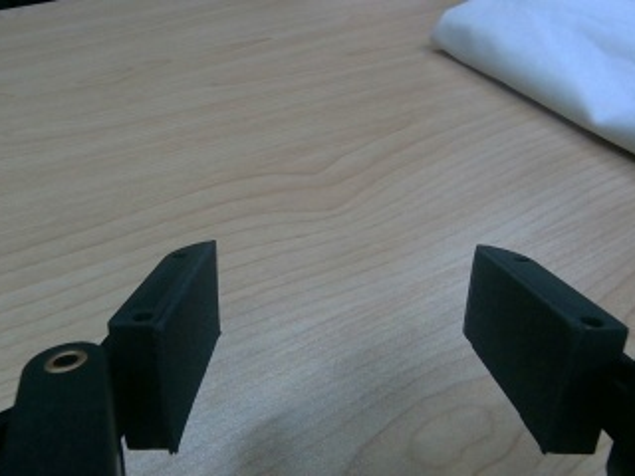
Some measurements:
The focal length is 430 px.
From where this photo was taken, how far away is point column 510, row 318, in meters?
~0.084 meters
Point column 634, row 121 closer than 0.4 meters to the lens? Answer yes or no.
Yes
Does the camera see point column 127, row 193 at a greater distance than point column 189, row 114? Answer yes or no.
No
